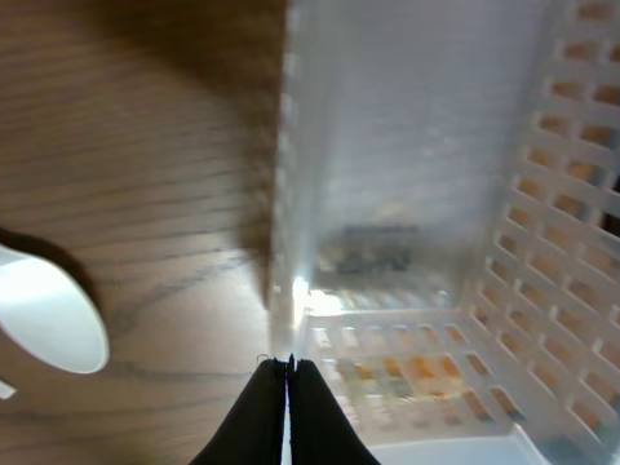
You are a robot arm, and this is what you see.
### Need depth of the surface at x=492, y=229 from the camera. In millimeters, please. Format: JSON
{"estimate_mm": 209}

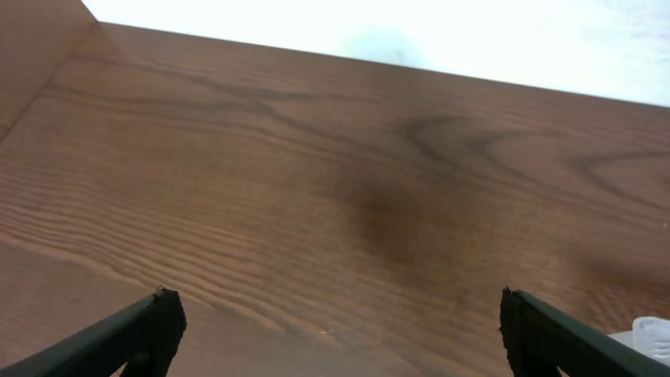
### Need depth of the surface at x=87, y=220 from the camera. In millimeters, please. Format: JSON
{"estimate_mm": 394}

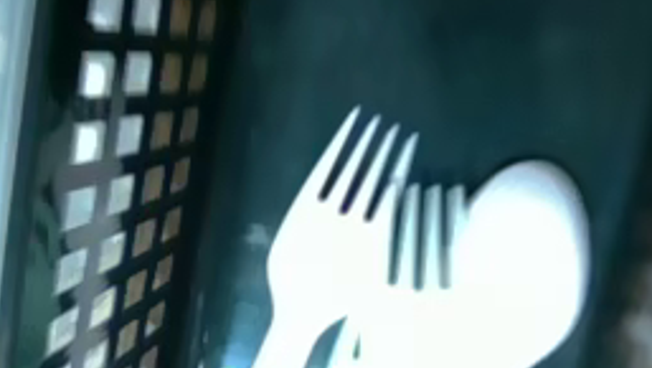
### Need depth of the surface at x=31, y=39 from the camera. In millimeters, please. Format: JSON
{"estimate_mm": 126}

